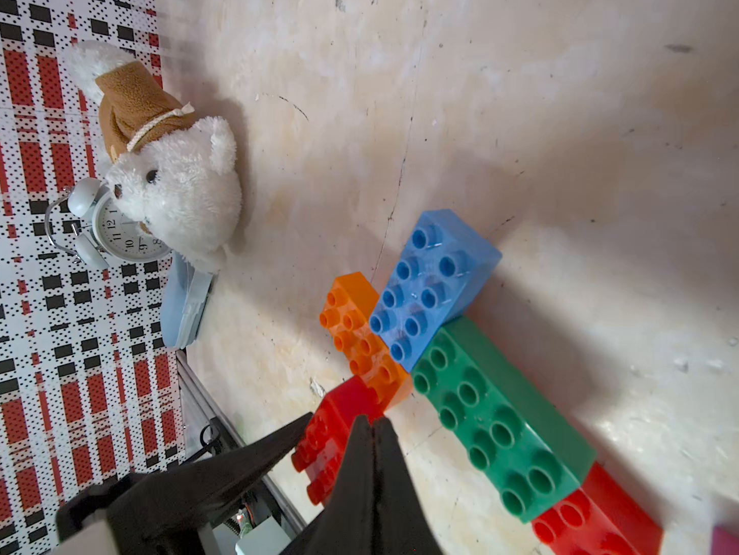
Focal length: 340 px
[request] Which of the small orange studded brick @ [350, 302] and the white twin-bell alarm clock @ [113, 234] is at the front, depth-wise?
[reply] The small orange studded brick.
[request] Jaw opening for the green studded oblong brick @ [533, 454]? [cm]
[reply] 3.4 centimeters.
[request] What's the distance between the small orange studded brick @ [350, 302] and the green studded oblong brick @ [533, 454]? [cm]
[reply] 9.9 centimeters.
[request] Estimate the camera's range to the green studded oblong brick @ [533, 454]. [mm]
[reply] 118 millimeters.
